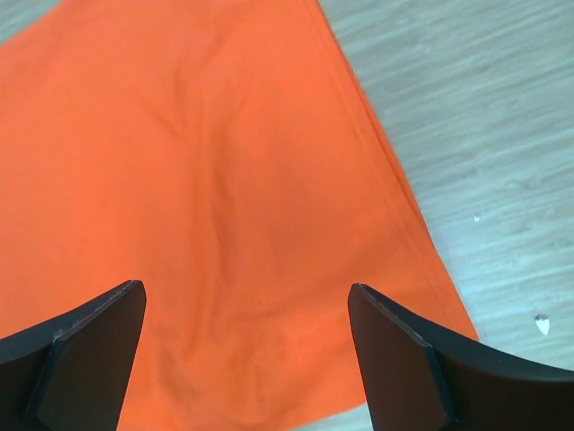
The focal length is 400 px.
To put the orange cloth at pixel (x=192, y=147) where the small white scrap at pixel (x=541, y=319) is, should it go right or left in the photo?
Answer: right
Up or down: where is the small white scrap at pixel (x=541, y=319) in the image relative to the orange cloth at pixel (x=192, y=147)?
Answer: down
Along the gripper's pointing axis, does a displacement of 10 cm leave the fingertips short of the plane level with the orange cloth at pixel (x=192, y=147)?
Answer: yes
